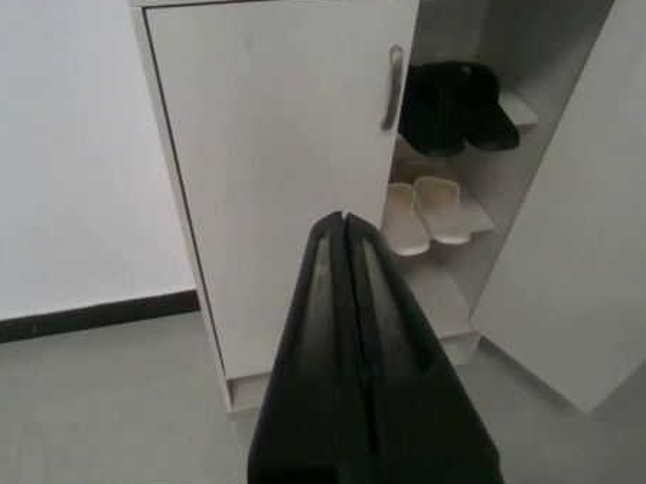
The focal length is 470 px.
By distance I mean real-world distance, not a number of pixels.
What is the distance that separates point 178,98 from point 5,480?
751mm

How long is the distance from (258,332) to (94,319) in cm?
48.0

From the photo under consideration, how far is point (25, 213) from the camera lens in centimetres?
78.8

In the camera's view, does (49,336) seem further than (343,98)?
Yes

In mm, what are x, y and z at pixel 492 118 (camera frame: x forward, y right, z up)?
(621, 217, 159)

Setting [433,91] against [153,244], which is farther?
[153,244]

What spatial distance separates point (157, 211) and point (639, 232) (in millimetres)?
735

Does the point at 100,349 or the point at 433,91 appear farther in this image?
the point at 100,349

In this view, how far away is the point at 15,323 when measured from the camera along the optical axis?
945 millimetres

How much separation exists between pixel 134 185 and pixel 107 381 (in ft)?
1.354

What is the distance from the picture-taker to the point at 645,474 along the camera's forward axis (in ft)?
2.954

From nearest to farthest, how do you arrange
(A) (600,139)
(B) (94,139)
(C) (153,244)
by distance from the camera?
(A) (600,139) → (B) (94,139) → (C) (153,244)

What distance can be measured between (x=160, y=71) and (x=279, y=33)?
0.105m

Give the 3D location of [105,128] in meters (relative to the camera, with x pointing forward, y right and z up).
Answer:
(0.724, -0.337, 0.176)

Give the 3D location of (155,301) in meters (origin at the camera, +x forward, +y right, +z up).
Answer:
(0.999, -0.360, -0.127)

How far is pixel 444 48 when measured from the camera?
2.538ft

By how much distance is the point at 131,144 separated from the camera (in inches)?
29.67

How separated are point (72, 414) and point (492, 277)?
0.811 m

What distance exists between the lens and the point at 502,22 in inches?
27.72

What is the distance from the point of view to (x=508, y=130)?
606 mm

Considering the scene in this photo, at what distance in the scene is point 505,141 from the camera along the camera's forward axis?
1.951 feet

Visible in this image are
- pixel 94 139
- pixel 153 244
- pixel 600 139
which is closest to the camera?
pixel 600 139

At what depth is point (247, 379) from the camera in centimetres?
91.8
